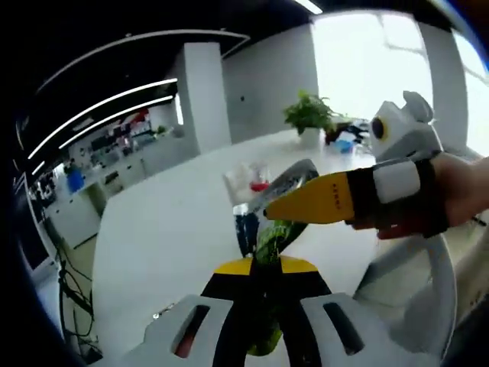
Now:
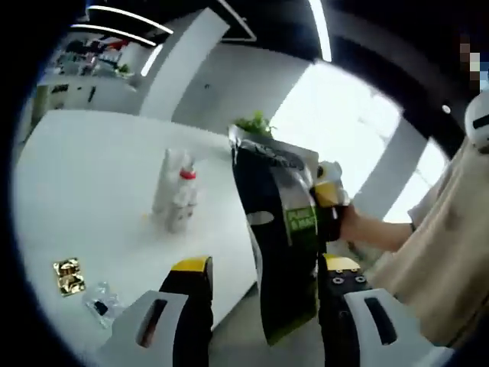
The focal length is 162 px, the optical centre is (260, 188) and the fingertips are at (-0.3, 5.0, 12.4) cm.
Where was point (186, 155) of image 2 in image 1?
[249, 169]
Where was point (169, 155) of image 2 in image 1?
[228, 178]
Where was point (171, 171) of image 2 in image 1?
[239, 191]
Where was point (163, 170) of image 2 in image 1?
[231, 194]
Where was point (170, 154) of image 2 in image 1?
[229, 177]
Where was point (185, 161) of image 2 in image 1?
[249, 175]
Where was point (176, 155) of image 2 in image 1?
[236, 174]
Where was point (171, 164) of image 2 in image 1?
[235, 184]
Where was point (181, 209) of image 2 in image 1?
[266, 221]
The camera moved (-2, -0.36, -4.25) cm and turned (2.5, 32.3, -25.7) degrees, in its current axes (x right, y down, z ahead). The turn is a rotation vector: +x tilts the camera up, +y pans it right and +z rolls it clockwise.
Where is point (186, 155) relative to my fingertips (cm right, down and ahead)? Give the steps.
In image 1: (249, 169)
Lens distortion: too large to triangulate
Estimated depth ≈ 30.8 cm
Right of the camera ≈ -15.3 cm
Down from the camera ≈ -6.8 cm
From the fingertips = (right, down, depth) − fingertips = (-15.3, -6.8, 30.8) − (-0.3, 5.0, 12.4) = (-15.0, -11.8, 18.4) cm
Would closing now pinch that exact spot? no
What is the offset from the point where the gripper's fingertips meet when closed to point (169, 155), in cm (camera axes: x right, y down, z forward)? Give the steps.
In image 1: (228, 178)
Lens distortion: too large to triangulate
Estimated depth ≈ 26.0 cm
Right of the camera ≈ -16.7 cm
Down from the camera ≈ -6.0 cm
From the fingertips = (right, down, depth) − fingertips = (-16.7, -6.0, 26.0) − (-0.3, 5.0, 12.4) = (-16.4, -11.0, 13.6) cm
Would closing now pinch that exact spot? no
